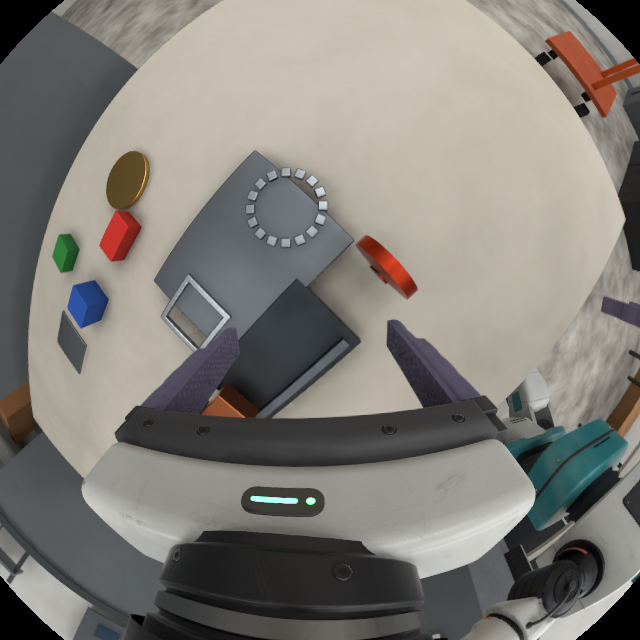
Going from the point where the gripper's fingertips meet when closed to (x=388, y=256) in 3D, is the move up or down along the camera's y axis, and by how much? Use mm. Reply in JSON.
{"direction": "up", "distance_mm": 63}

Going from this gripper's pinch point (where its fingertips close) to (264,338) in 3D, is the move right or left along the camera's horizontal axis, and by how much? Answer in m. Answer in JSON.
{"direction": "left", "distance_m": 0.055}

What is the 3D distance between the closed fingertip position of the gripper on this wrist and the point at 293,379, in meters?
0.099

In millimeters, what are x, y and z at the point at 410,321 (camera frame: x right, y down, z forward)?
(109, 2, 284)

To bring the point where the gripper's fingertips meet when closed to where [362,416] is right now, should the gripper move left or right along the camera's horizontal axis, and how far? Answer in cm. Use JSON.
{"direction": "right", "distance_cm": 2.1}

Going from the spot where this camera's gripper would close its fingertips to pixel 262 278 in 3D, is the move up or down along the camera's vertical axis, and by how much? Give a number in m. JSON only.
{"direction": "up", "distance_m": 0.059}

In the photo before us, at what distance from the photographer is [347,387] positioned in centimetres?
31.1

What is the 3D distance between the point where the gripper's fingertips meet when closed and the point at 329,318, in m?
0.061

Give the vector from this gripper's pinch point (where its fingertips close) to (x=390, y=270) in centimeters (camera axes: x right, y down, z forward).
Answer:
(6.0, -5.2, -2.9)

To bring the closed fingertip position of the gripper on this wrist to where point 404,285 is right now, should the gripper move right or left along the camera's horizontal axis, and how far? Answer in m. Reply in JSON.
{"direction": "right", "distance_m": 0.073}

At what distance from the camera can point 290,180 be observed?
225 mm

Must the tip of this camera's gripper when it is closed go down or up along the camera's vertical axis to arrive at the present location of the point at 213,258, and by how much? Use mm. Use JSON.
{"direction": "up", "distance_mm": 83}

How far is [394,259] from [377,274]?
3.0 cm

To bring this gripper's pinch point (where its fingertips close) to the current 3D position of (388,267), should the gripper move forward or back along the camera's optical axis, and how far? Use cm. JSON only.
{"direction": "back", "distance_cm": 2.9}

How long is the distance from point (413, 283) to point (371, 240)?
48mm

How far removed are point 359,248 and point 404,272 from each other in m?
0.047

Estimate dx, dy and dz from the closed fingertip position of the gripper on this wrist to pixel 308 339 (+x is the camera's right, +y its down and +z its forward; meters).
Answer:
(-0.005, 0.007, 0.064)

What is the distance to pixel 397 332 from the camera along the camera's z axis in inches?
6.88

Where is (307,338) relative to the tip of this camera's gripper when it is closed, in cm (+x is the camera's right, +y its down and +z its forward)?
(-0.7, 0.6, 6.3)

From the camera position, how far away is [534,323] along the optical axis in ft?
0.905
